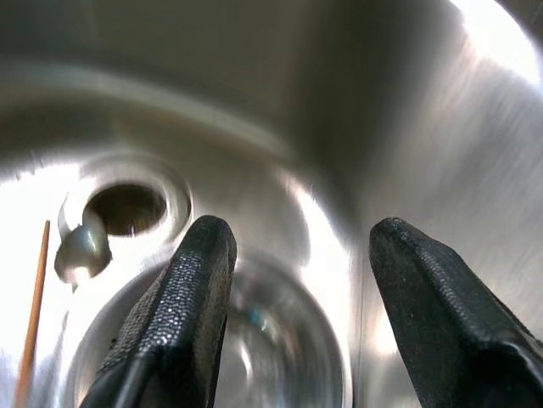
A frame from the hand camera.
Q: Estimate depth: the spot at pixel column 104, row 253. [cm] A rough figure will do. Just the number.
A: 26
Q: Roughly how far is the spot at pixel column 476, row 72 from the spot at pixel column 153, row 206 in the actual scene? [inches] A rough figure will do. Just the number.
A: 10
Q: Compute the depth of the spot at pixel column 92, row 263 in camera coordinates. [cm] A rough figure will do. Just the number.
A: 25
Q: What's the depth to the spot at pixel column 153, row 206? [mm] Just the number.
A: 295
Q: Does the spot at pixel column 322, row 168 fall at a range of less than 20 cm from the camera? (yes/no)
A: No
